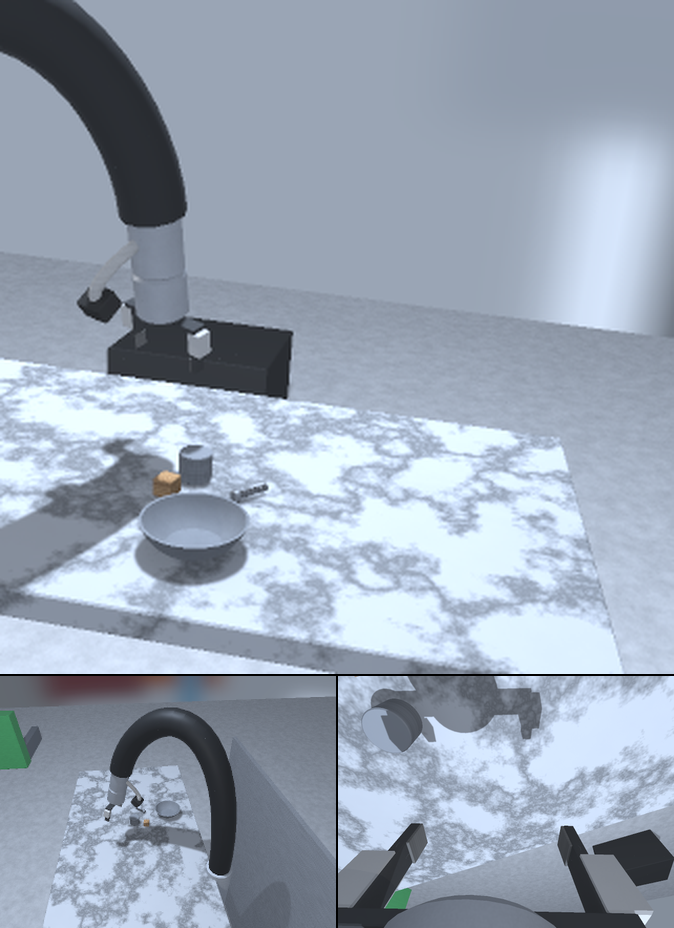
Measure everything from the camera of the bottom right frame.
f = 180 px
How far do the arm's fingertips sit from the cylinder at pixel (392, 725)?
The straight-line distance between the gripper tips and the cylinder at pixel (392, 725) is 124 mm.
